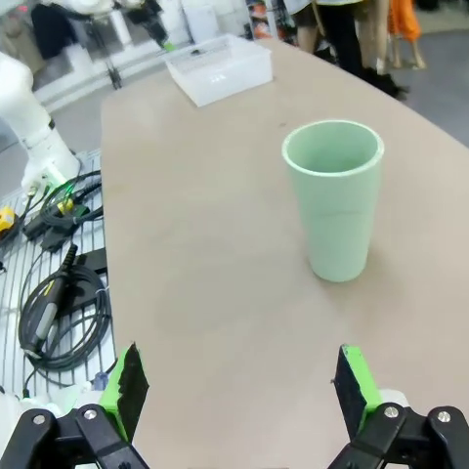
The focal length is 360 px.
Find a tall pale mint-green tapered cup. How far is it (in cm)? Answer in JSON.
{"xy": [337, 205], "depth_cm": 28.9}
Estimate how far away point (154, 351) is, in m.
0.379
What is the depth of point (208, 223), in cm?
49.4
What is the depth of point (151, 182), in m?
0.598
